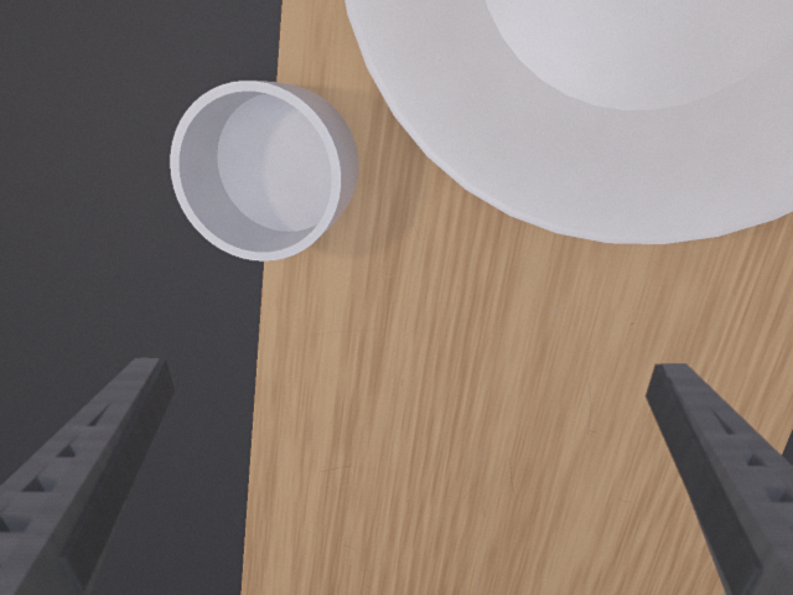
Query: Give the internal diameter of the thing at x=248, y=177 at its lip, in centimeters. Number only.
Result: 5.7
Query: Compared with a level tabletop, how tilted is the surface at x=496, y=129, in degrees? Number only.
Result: 25
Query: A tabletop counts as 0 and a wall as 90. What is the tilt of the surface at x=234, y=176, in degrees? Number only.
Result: 0
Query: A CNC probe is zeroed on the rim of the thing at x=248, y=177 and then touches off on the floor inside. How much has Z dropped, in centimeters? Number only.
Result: 3.1
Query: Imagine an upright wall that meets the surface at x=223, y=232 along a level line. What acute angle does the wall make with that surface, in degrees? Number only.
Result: 1
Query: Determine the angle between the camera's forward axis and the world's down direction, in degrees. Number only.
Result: 21
